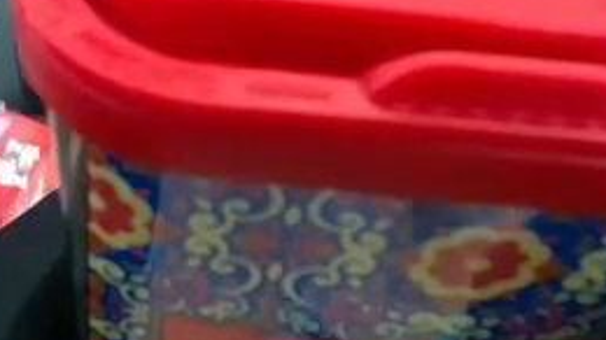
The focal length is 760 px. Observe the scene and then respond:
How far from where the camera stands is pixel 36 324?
7.0 centimetres

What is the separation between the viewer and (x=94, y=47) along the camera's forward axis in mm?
39

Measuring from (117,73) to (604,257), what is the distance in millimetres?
35

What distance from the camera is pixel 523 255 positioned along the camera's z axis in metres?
0.055

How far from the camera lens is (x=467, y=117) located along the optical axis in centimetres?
4.4

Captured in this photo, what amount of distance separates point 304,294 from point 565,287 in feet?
0.061

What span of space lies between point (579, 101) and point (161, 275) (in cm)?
3.1

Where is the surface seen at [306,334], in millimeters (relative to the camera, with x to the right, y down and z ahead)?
(0, 13, 63)

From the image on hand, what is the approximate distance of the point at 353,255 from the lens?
0.055 metres

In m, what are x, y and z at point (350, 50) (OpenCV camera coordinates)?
(0.003, -0.007, 0.043)

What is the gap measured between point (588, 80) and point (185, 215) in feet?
0.084

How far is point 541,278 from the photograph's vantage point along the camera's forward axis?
5.7 cm

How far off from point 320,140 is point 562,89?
0.014 meters

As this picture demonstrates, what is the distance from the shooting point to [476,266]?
0.184 ft

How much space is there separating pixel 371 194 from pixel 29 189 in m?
0.355

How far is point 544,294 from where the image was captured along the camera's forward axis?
0.059 m

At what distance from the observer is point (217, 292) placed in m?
0.058

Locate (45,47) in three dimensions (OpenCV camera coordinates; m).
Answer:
(-0.014, -0.007, 0.040)
